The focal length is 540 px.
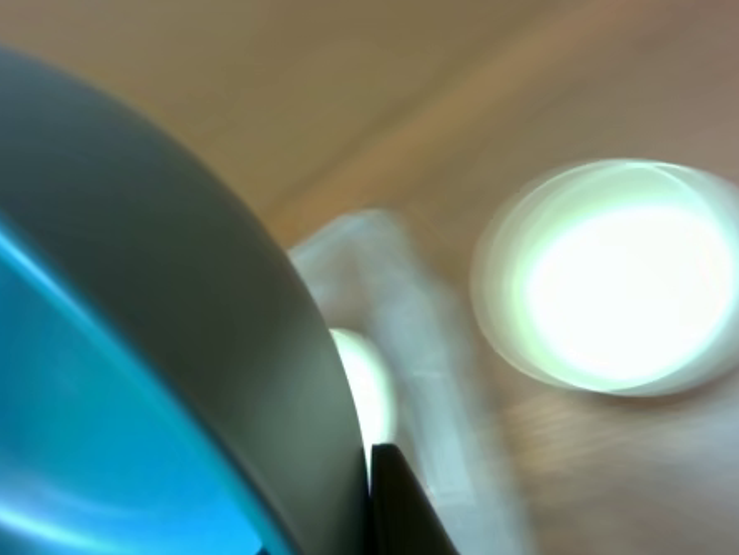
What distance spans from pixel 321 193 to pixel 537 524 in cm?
43.4

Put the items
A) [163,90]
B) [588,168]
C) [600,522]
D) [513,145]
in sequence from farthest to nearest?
[163,90], [513,145], [588,168], [600,522]

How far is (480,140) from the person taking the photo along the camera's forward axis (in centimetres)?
55.1

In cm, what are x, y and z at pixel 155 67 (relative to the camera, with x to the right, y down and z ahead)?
(-21.9, -21.5, 54.3)

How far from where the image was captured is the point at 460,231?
529mm

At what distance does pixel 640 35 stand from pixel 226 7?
1.245 ft

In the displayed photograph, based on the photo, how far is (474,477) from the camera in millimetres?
441

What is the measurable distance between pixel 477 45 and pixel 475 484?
0.45 m

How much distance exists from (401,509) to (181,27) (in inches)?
21.68

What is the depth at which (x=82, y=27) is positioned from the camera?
49.1cm

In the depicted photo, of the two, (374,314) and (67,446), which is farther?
(374,314)

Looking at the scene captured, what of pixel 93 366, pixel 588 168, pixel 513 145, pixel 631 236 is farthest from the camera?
pixel 513 145

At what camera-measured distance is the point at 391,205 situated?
1.950 feet

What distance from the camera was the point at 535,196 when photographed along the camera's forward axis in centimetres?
49.3

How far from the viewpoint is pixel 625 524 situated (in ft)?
1.21

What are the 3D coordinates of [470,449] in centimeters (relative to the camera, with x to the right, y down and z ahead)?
(8.4, 14.3, 45.1)

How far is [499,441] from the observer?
0.44m

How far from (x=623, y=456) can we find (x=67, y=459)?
0.37 meters

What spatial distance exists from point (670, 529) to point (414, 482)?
1.189ft

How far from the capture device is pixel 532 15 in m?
0.56

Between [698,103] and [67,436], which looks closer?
[67,436]

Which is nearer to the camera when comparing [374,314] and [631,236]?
[631,236]

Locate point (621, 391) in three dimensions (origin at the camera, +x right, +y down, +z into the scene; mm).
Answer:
(185, 84, 399)
